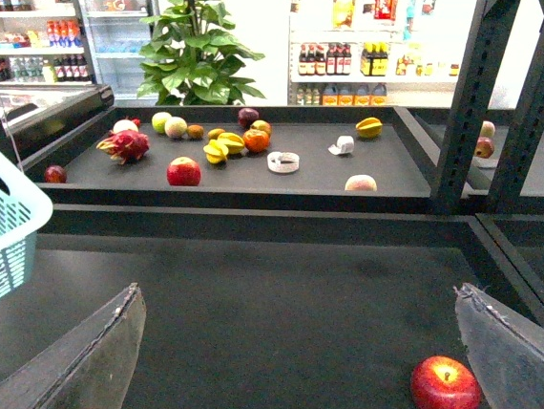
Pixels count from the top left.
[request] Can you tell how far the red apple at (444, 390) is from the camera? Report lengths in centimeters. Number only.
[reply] 48.1
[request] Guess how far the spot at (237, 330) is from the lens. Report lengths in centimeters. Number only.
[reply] 63.7
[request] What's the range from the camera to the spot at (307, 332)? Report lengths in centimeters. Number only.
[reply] 63.3
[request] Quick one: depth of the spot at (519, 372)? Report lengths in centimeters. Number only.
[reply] 7.9
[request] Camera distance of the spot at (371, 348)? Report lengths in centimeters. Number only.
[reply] 60.4
